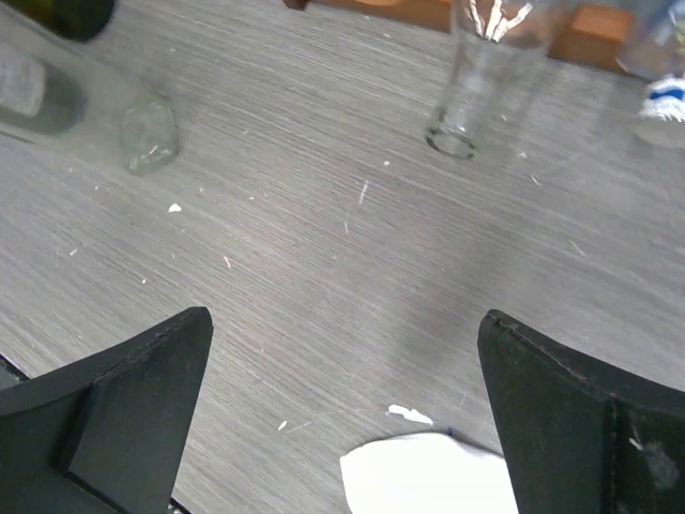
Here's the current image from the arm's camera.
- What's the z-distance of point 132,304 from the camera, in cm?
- 37.1 cm
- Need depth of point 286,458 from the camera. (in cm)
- 31.8 cm
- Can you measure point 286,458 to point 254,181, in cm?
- 19.9 cm
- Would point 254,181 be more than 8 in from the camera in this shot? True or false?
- True
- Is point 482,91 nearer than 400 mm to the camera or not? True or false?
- True
